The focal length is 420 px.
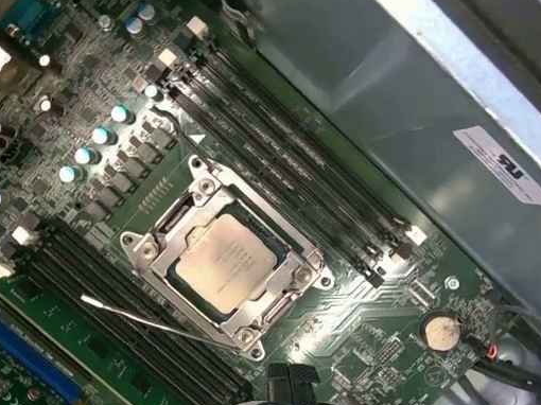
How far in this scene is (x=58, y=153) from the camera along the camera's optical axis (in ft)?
0.733

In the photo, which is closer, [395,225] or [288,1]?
[288,1]

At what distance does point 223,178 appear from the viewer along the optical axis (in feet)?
0.741

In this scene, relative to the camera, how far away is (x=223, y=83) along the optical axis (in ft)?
0.726

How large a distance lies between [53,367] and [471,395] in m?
0.250

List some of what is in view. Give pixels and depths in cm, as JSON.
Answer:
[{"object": "metal-framed socket", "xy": [160, 238], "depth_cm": 22.7}, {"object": "coin battery", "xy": [439, 331], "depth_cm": 23.0}, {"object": "thin metal lever", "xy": [93, 301], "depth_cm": 22.4}, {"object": "cpu", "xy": [233, 267], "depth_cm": 22.2}]

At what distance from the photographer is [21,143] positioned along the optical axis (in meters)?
0.213

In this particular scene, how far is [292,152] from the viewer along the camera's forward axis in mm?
224

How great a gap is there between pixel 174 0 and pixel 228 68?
0.045m

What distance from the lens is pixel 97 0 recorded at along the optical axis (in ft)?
0.716

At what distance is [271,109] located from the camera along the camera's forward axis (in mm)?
223

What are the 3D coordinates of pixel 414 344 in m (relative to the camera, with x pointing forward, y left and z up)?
(0.237, -0.082, -0.081)

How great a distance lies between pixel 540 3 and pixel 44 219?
0.712ft

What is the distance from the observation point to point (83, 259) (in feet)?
0.741

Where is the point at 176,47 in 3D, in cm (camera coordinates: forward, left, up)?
(20.9, 4.6, 7.6)

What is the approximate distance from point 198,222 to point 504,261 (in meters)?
0.149

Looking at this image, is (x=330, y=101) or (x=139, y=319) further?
(x=139, y=319)

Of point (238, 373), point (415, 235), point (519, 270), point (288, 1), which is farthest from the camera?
point (238, 373)
